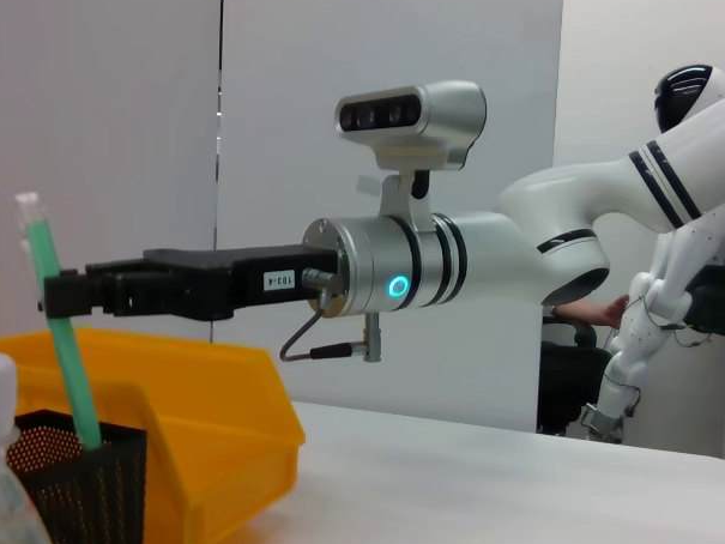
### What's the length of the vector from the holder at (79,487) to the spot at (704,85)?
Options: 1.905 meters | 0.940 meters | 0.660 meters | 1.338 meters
1.905 meters

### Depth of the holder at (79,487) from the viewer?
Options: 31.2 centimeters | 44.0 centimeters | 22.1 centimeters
31.2 centimeters

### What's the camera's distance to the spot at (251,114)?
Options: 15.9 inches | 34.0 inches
34.0 inches

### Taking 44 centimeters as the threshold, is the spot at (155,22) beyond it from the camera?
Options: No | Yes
Yes

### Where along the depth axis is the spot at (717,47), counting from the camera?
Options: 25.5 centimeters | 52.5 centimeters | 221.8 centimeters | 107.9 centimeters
221.8 centimeters

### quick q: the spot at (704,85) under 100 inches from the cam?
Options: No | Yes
Yes

